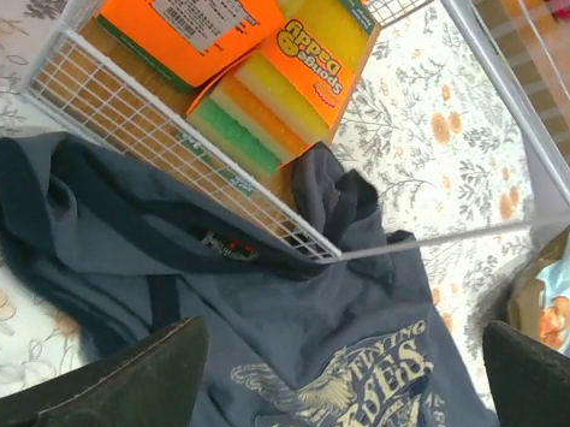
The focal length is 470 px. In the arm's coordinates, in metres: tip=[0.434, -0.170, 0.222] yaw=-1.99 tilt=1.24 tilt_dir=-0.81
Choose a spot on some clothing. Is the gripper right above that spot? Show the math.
Clothing: at (333, 401)
Where the gripper would land: (109, 342)
Error right in the image ≈ 0.178 m
Error up in the image ≈ -0.042 m
Image right, in the arm's axes = (cos(yaw), sin(yaw)) = (cos(-1.99), sin(-1.99)) = (-0.407, -0.913)
Image up, in the arm's axes = (-sin(yaw), cos(yaw)) = (0.913, -0.407)
Move = error right × image right + error up × image up = 0.178 × (-0.407, -0.913) + (-0.042) × (0.913, -0.407) = (-0.111, -0.145) m
New position = tip + move = (0.434, -0.170) + (-0.111, -0.145) = (0.323, -0.315) m
Distance to move = √((-0.111)² + (-0.145)²) = 0.183 m
Lined up (within 0.02 m)? 0.183 ≥ 0.02, so no
